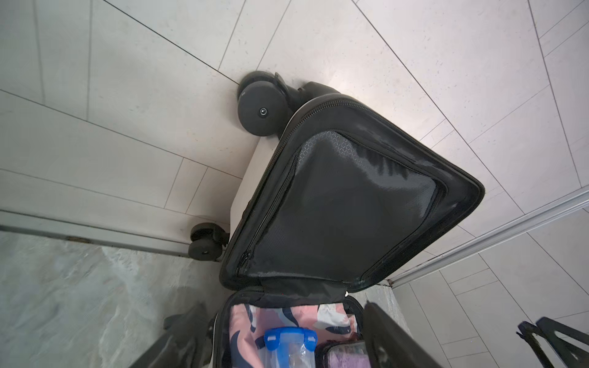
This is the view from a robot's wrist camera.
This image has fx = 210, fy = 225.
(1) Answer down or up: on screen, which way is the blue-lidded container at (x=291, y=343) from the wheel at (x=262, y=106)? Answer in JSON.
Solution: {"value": "down"}
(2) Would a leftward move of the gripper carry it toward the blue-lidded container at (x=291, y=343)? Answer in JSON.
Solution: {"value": false}
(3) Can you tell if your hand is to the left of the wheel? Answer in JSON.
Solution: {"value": false}
